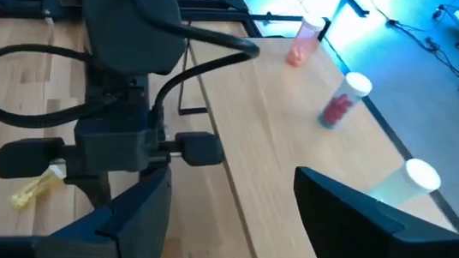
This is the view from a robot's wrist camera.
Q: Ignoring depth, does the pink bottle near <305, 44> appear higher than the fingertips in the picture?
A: yes
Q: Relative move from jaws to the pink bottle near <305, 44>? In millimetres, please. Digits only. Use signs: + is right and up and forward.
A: (106, 35, 267)
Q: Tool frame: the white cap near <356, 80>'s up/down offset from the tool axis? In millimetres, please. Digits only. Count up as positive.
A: 7
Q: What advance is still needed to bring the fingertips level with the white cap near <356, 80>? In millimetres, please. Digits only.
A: 172
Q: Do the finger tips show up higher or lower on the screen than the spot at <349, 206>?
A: higher
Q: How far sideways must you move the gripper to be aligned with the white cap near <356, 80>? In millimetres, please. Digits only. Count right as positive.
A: 129
